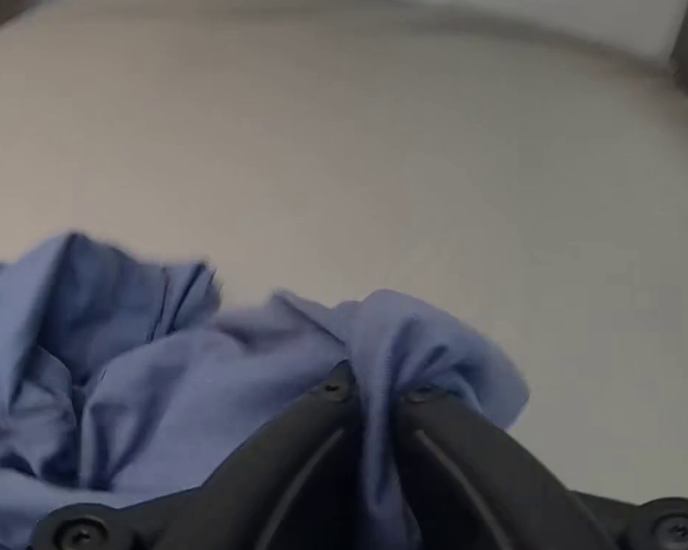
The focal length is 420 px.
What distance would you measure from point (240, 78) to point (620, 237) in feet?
1.85

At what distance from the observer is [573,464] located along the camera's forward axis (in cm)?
25.7

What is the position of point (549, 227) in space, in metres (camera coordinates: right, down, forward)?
(0.217, -0.044, 0.406)

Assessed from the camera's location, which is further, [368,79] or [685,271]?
[368,79]

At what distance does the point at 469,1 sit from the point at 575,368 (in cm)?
106.4

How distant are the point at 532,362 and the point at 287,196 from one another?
0.899 ft

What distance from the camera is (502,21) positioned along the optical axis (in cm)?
87.0

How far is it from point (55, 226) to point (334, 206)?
291 mm

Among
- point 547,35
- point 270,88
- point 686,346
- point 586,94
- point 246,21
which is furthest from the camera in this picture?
point 547,35

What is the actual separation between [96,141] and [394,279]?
1.331 ft

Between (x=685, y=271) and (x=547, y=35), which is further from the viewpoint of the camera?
(x=547, y=35)

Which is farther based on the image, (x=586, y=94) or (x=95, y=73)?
(x=586, y=94)

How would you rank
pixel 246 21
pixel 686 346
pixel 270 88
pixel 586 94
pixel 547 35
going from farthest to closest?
pixel 547 35 → pixel 246 21 → pixel 586 94 → pixel 270 88 → pixel 686 346

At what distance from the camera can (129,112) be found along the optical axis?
0.50 m

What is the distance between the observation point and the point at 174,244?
364 millimetres

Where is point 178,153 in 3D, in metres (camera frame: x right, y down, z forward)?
(-0.194, -0.133, 0.446)

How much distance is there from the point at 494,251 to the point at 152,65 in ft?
2.00

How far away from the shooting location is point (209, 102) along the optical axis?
1.713 ft

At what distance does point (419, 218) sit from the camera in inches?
15.90

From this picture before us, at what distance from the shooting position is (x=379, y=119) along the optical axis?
20.23 inches

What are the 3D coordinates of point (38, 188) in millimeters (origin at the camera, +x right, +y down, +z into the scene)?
(-356, -81, 396)

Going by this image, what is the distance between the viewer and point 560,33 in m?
0.88

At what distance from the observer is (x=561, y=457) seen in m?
0.26
